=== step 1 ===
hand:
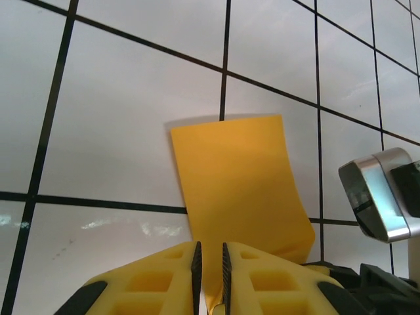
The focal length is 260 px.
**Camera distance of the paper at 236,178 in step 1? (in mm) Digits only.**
177

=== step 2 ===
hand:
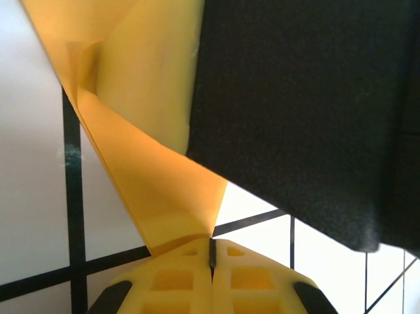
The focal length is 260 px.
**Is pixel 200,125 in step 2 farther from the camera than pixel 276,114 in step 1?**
No

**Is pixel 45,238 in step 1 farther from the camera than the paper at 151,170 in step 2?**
Yes

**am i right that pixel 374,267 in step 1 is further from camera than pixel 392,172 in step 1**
Yes

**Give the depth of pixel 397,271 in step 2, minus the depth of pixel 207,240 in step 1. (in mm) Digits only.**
90

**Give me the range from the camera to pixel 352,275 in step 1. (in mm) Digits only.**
145

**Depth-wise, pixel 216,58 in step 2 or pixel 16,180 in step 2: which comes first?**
pixel 216,58 in step 2

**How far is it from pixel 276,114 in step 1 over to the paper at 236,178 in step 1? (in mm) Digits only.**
66

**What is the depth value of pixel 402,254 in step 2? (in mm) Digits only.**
259

